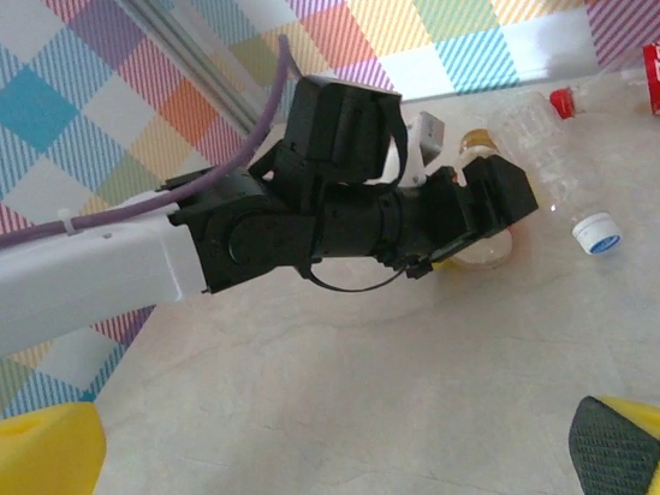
If I'm looking through this camera, how far away is point (620,162) (m)? Reply in plain English.
Answer:
Looks like 0.431m.
Relative to point (399,335), how far back does point (250,308) sit (m)? Reply in plain English.
Answer:
Close to 0.154m.
Q: distance between point (384,365) and point (399,335) (m)? Reply in plain English.
Answer:
They're about 0.033m apart.
Is the camera more than 0.8m away from point (384,365)? (yes/no)
Answer:
no
Q: distance between point (620,162) and point (250,308) (m)? Reply in plain English.
Answer:
I'd say 0.441m.
How far back from the lens is point (146,482) (m)? Reply in plain English.
Answer:
Its depth is about 0.532m.
How far does the camera sit from point (548,281) (m)? Reply in plain English.
Answer:
I'd estimate 0.403m.
